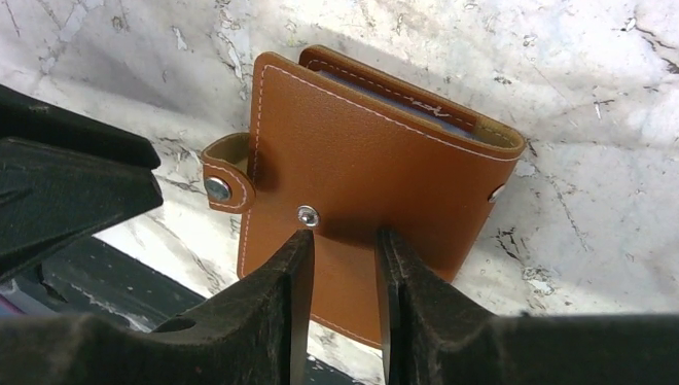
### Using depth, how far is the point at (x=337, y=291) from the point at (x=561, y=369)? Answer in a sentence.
The point at (x=337, y=291) and the point at (x=561, y=369) sit about 143 mm from each other.

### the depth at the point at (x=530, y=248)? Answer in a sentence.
Along the camera's viewing axis, the point at (x=530, y=248) is 141 mm out.

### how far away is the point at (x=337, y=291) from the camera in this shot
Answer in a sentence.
From the viewpoint of this photo, the point at (x=337, y=291) is 170 mm away.

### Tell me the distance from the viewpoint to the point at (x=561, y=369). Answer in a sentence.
The point at (x=561, y=369) appears at a camera distance of 31 mm.

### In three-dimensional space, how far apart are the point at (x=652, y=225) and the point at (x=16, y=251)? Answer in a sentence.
From the point at (x=652, y=225) to the point at (x=16, y=251) it is 187 mm.

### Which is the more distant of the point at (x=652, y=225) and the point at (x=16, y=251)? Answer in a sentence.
Of the point at (x=652, y=225) and the point at (x=16, y=251), the one sitting further away is the point at (x=16, y=251).

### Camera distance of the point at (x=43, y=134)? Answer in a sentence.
From the lens, the point at (x=43, y=134) is about 142 mm away.

